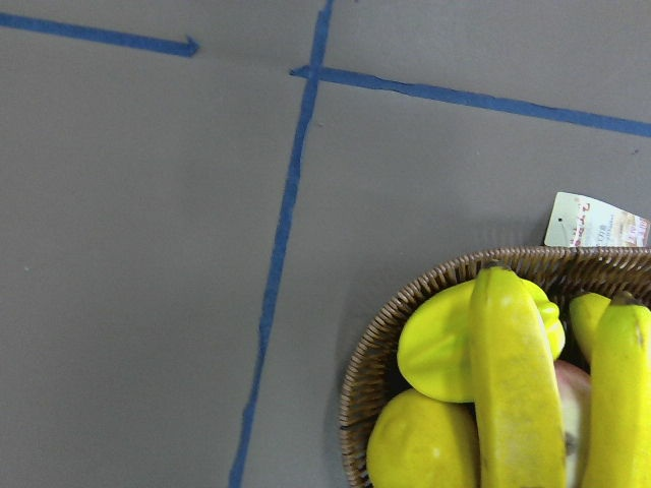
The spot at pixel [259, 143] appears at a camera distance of 13.6 inches.
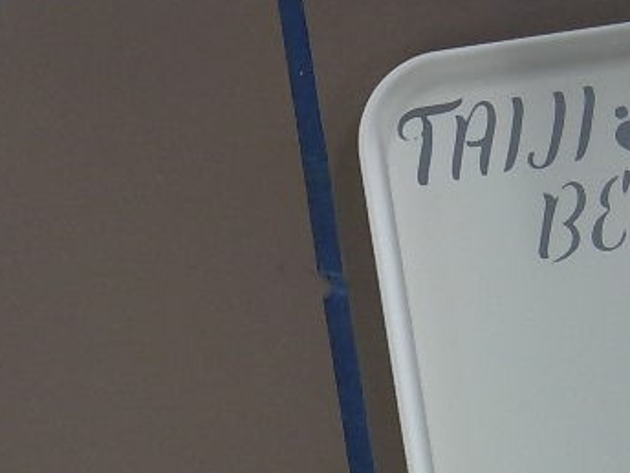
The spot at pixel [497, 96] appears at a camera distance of 13.4 inches.
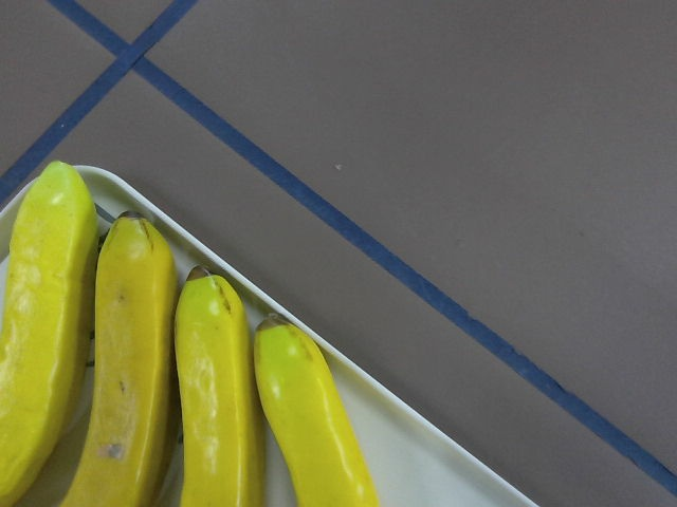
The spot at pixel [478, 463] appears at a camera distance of 9.8 inches.
